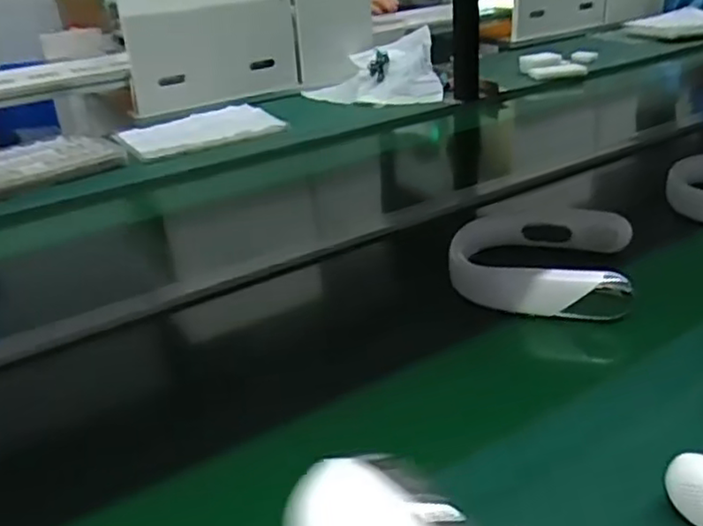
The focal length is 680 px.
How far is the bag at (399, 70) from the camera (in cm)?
163.9
